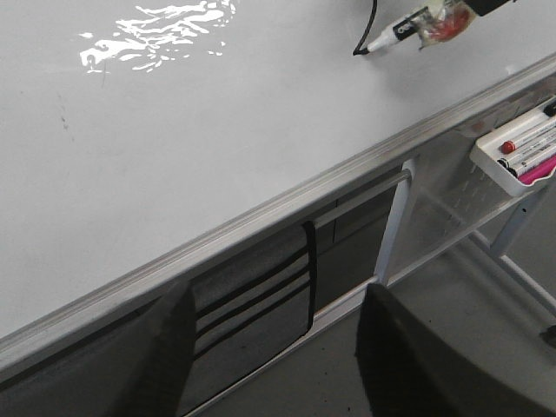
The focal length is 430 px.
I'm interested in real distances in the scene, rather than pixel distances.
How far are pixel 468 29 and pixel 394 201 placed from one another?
0.759 ft

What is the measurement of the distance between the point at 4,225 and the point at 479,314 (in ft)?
3.823

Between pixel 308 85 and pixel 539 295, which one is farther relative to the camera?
pixel 539 295

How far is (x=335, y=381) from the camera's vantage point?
103.1 centimetres

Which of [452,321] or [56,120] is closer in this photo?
[56,120]

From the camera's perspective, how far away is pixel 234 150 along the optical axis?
1.008 ft

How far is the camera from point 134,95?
10.60 inches

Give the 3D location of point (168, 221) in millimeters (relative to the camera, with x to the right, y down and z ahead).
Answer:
(-77, 21, 299)

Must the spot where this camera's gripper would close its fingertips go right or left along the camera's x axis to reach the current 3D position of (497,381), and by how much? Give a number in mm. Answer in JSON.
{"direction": "right", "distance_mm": 38}

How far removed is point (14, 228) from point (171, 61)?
0.139 metres

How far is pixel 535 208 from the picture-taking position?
967mm

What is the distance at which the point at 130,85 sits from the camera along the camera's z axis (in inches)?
10.53

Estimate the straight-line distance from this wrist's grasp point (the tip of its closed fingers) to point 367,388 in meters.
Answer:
0.029

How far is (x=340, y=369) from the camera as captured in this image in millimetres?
1049

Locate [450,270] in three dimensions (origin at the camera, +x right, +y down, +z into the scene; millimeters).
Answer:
(487, 225, 1222)

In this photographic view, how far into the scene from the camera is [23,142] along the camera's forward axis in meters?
0.247

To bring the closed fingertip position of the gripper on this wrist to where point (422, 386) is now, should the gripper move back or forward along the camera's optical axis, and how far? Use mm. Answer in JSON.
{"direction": "back", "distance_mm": 42}

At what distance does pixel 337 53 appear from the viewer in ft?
1.059

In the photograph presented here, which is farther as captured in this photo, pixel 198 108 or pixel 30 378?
pixel 30 378

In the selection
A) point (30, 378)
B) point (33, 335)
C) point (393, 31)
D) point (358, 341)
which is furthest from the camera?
point (30, 378)

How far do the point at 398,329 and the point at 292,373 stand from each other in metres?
1.044

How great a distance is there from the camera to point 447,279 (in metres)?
1.208

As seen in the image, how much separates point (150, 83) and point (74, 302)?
0.500ft

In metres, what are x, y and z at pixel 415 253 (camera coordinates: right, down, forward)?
(0.229, 0.103, 0.718)

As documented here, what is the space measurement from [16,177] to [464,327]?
3.730 feet

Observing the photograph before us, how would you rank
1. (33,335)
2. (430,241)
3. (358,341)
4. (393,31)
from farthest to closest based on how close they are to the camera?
1. (430,241)
2. (393,31)
3. (33,335)
4. (358,341)

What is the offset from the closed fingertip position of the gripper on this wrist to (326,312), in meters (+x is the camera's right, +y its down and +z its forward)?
(0.076, 0.159, 0.564)
